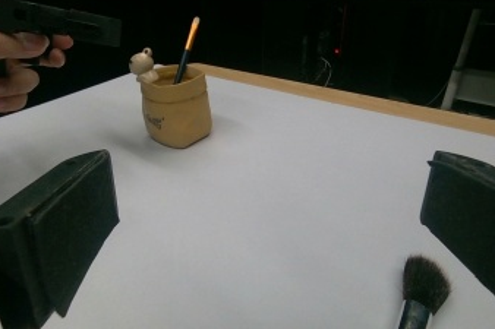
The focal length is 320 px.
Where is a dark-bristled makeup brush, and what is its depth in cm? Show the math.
Pixel: (421, 285)
Edge pixels: (403, 291), (446, 295)
Size in pixels = sqrt((446 - 403)^2 + (295 - 291)^2) = 43 px
Physical size: about 2.3 cm
Distance from the camera = focal length * physical size / size in pixels = 320 * 2.3 / 43 = 17.1 cm
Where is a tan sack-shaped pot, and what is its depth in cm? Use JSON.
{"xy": [175, 113], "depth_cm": 34.5}
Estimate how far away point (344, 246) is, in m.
0.231
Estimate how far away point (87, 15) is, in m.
0.268
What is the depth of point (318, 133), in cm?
37.7
